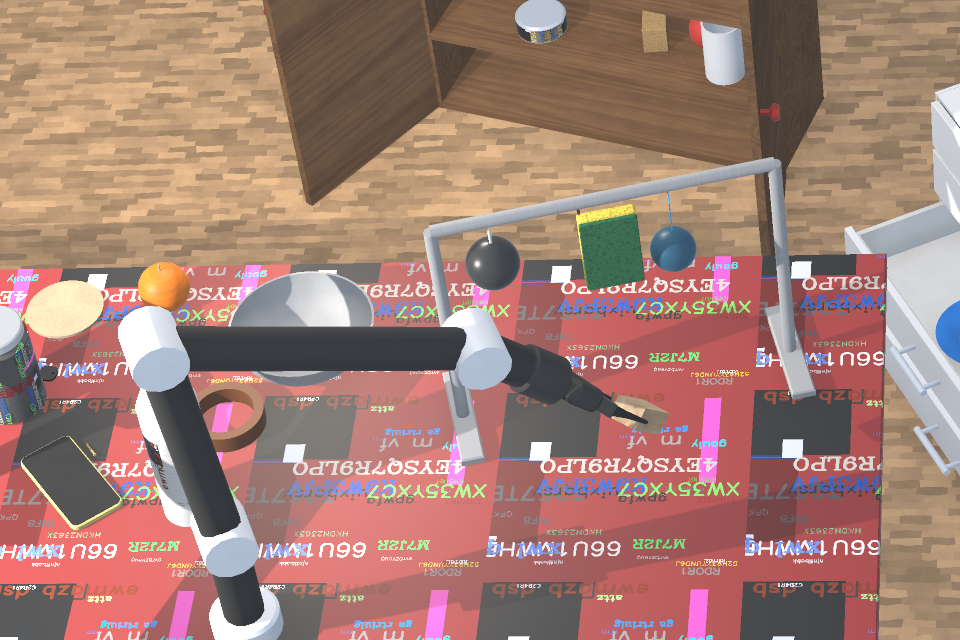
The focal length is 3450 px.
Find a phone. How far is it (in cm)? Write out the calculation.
Position in the image: (71, 482)
Edge pixels: (49, 500), (93, 465)
Apparent size = √((93 - 49)² + (500 - 465)²) = 56 px
True size ≈ 7.4 cm
Distance = focal length · true size / apparent size = 3450 · 7.4 / 56 = 455.9 cm
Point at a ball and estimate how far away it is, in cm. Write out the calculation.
Position in the image: (492, 263)
Edge pixels: (473, 244), (511, 282)
Apparent size = √((511 - 473)² + (282 - 244)²) = 54 px
True size ≈ 6.5 cm
Distance = focal length · true size / apparent size = 3450 · 6.5 / 54 = 415.3 cm
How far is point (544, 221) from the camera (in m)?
5.65
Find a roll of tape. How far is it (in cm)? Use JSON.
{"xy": [234, 395], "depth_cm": 442.7}
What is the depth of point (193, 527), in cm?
404.8
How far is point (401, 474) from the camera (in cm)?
431.0
